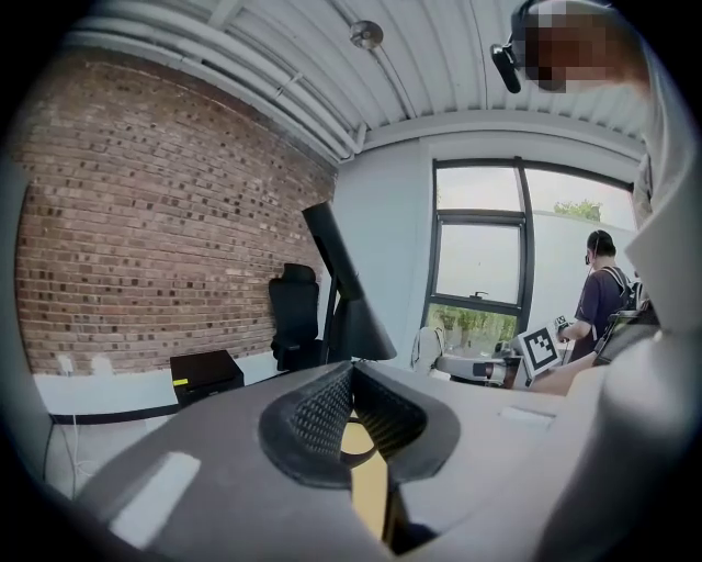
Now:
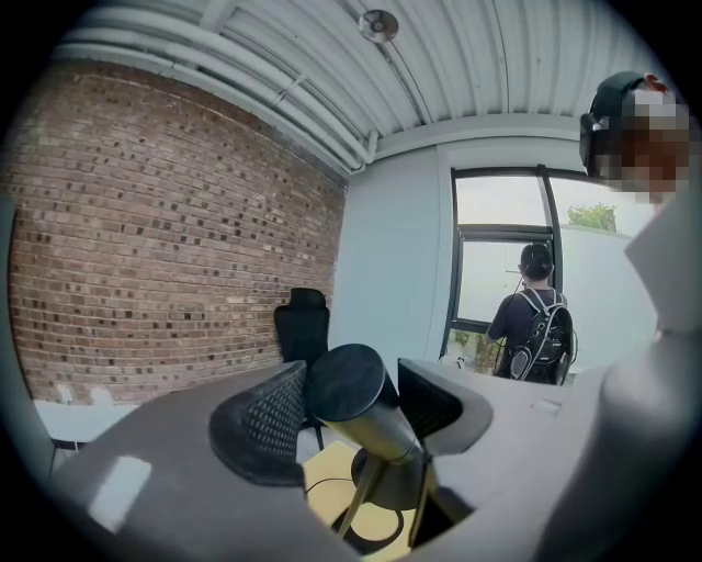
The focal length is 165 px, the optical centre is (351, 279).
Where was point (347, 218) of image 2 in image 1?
[336, 204]
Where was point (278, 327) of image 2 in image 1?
[272, 300]
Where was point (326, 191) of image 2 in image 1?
[317, 178]
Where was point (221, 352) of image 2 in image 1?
[218, 321]
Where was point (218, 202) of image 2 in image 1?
[221, 183]
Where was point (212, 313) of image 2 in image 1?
[212, 283]
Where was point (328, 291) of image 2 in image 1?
[318, 270]
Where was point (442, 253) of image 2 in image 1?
[421, 233]
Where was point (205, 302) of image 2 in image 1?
[206, 272]
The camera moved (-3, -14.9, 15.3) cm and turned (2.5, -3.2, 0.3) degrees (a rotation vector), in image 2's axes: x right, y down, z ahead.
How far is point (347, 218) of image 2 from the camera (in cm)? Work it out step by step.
Same point in image 1: (336, 204)
Lens distortion: small
With the camera's turn undone = (336, 204) rotated by (-2.5, 3.2, -0.3) degrees = (345, 213)
Parallax in y = 213 - 218 = -5 px, too small to triangulate
Depth by eye ≈ 184.0 cm
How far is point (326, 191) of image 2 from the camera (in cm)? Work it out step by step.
Same point in image 1: (317, 178)
Lens distortion: too large to triangulate
Depth by eye ≈ 162.7 cm
